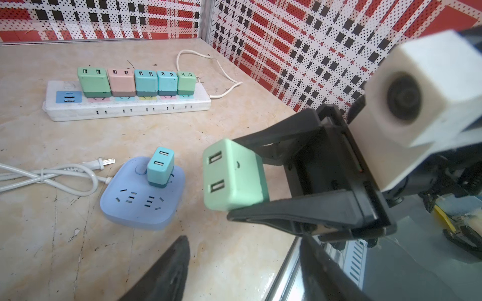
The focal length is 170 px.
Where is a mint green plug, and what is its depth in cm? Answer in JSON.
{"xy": [233, 171], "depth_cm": 10.0}
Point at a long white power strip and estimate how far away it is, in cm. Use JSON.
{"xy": [66, 105], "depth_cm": 29.6}
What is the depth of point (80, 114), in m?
0.31
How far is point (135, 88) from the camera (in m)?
0.35
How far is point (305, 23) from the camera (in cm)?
56.0
